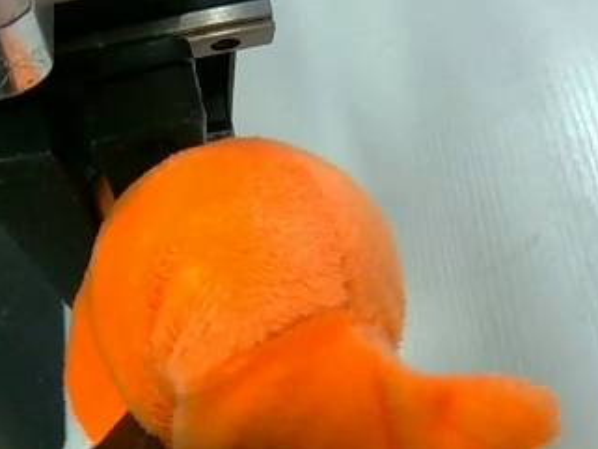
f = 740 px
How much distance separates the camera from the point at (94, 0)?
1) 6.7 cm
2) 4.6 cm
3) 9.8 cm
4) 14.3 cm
4)
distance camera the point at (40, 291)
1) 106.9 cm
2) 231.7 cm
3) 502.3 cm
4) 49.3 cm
4)
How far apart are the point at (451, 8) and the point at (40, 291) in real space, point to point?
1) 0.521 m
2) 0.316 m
2)
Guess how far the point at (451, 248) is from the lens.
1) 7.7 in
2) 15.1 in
2)
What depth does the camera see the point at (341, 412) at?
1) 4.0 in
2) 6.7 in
1)
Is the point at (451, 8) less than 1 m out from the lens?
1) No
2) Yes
2)
